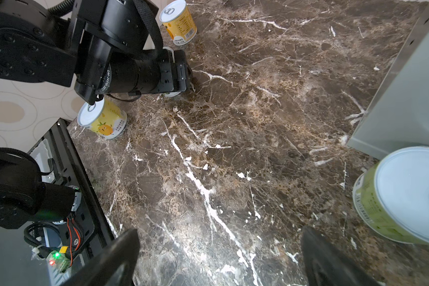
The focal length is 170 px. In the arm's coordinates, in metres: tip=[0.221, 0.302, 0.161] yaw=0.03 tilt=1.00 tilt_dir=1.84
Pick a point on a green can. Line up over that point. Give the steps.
Green can: pixel (405, 200)
Spot straight below the gripper: (257, 235)
Gap right in the picture ~ 0.135 m
Gap up in the picture ~ 0.023 m
Picture right, in the arm's axes = (cos(yaw), sin(yaw)) = (cos(0.03), sin(0.03)) = (1.000, 0.030)
Picture up, in the arm's axes = (-sin(yaw), cos(yaw)) = (-0.030, 1.000)
Move = gap right * picture right + gap up * picture up = 0.135 * (1.000, 0.030) + 0.023 * (-0.030, 1.000) = (0.134, 0.027) m
New position = tip + move = (0.221, 0.302) + (0.134, 0.027) = (0.355, 0.329) m
Length of the move = sqrt(0.134**2 + 0.027**2) = 0.137 m
Lined up to begin with (within 0.02 m)? 0.137 >= 0.02, so no
